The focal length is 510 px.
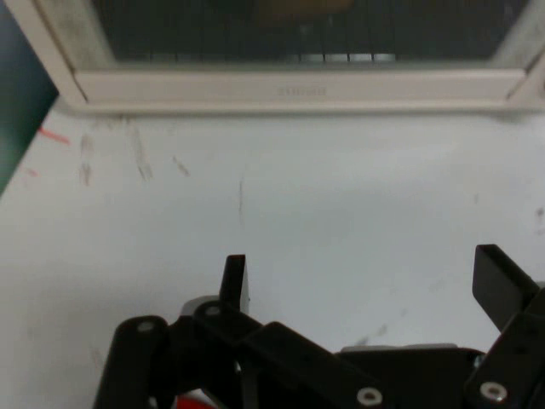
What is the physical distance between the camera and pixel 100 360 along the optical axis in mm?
452

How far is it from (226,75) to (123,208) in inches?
6.46

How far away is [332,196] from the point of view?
51.7cm

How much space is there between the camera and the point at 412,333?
466 millimetres

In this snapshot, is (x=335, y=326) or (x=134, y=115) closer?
(x=335, y=326)

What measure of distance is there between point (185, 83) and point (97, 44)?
3.36 inches

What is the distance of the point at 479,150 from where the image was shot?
1.778 ft

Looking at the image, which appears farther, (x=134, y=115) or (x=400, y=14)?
(x=134, y=115)

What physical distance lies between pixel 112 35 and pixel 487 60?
1.115 ft

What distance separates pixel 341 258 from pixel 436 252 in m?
0.091

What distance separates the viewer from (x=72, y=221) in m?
0.501

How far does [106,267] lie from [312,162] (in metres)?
0.227

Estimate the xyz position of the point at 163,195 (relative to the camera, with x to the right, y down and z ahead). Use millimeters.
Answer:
(-109, -8, 513)

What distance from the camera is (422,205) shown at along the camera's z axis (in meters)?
0.516

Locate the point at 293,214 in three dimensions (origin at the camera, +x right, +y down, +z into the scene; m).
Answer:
(0.020, 0.010, 0.509)

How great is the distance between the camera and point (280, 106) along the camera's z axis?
0.527m

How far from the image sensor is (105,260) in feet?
1.595

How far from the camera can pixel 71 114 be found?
1.784 feet

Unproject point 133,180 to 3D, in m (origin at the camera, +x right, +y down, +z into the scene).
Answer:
(-0.140, -0.024, 0.518)

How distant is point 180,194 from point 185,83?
10.9 cm
